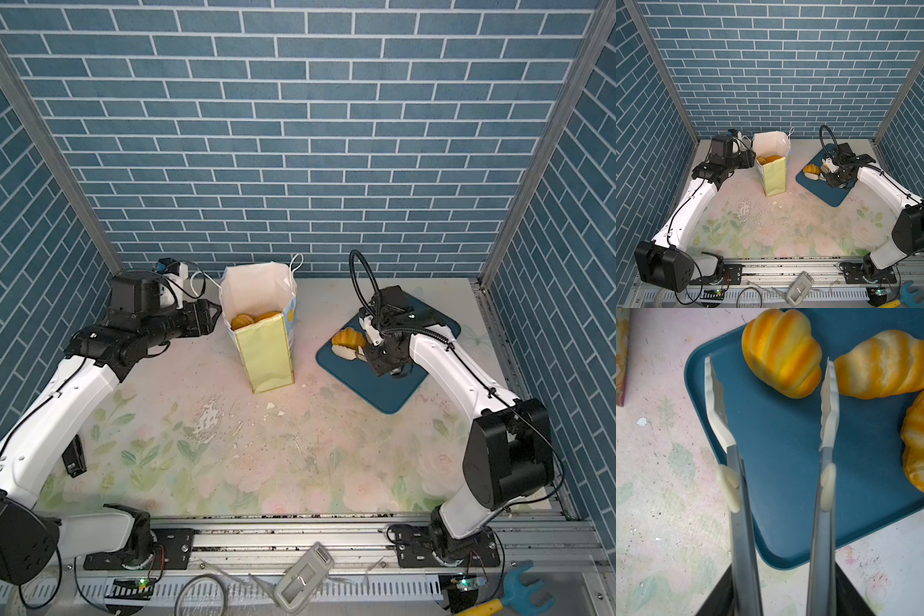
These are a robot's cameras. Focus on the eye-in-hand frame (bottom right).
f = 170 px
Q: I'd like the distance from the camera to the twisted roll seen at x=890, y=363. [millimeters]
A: About 172 millimeters
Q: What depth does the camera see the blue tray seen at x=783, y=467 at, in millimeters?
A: About 217 millimeters
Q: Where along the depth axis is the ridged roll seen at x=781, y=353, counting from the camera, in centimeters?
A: About 16.2 centimeters
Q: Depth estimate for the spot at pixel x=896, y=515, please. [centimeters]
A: About 21.8 centimeters
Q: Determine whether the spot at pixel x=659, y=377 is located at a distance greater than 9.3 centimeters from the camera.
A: Yes
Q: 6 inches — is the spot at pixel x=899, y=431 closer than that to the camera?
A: No
